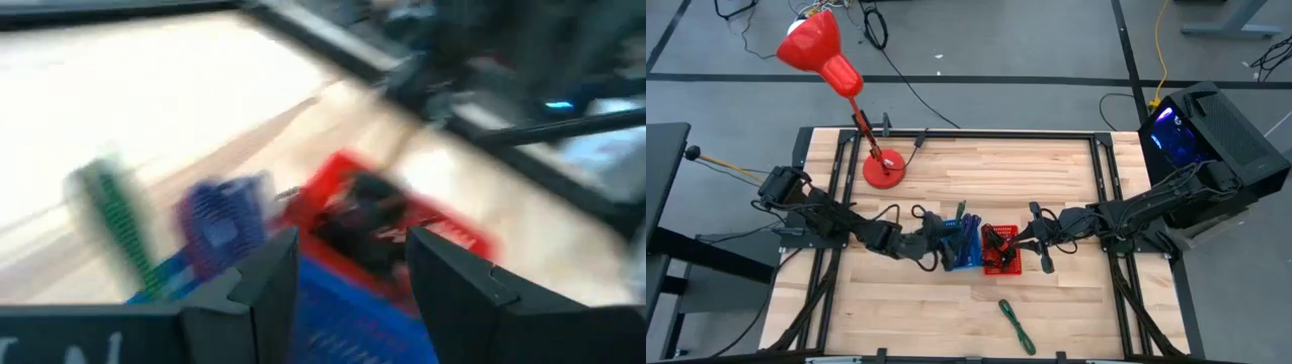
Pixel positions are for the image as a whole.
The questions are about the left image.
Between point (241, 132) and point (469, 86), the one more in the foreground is point (241, 132).
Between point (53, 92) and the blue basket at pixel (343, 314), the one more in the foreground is the blue basket at pixel (343, 314).
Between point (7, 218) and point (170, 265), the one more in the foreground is point (170, 265).
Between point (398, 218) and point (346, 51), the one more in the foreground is point (398, 218).
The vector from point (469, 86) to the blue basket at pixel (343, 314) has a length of 24.1 inches.
